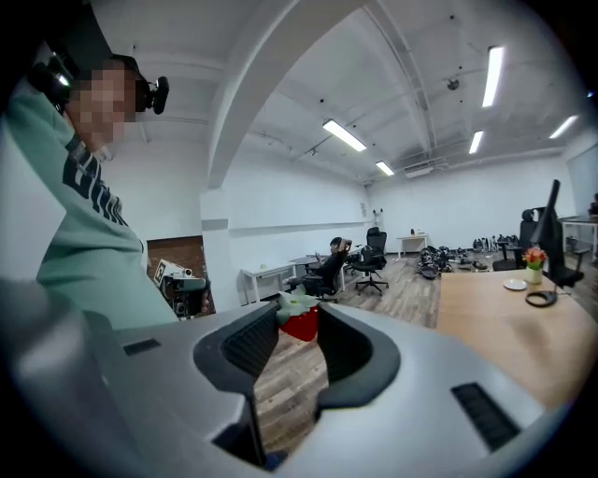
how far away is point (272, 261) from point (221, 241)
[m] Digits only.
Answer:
1.05
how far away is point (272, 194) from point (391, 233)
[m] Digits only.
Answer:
4.84
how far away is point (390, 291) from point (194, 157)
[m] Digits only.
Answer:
4.13
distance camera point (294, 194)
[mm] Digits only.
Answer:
3170
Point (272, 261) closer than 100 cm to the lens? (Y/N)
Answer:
N
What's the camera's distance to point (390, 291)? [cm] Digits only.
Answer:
219
